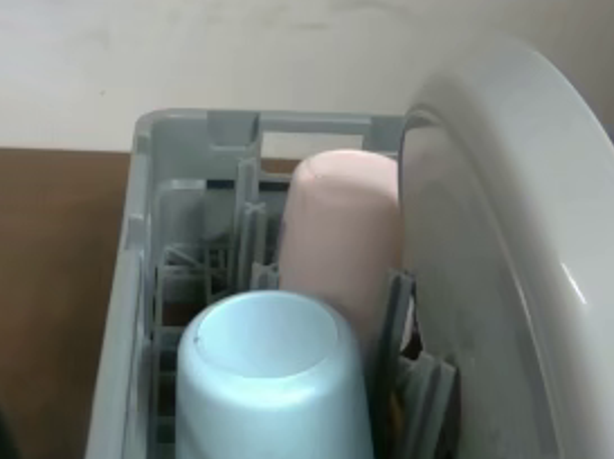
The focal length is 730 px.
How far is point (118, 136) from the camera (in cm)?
62.3
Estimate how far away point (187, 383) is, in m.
0.219
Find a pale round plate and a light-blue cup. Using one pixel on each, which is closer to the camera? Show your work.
Pale round plate: at (549, 307), depth ≈ 14.2 cm
Light-blue cup: at (268, 361), depth ≈ 21.7 cm
Depths: 14.2 < 21.7
Answer: pale round plate
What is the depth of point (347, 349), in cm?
22.4
